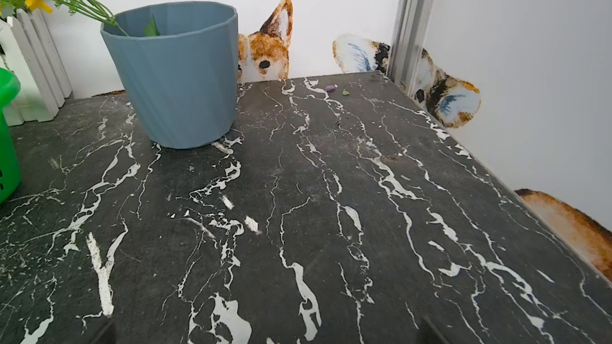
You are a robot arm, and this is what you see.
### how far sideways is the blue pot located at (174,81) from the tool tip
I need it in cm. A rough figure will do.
left 9 cm

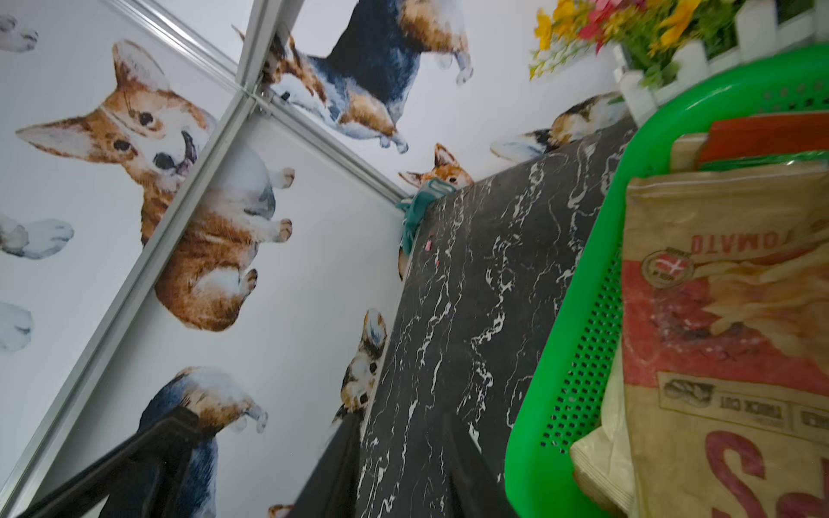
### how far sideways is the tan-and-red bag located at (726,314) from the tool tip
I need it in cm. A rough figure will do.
right 20 cm

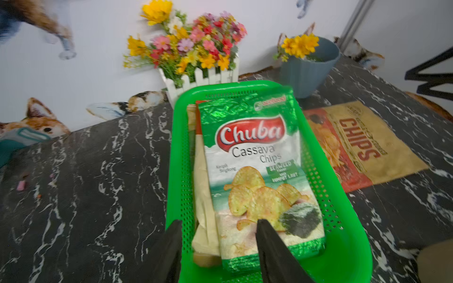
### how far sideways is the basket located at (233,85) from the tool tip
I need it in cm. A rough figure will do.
right 3 cm

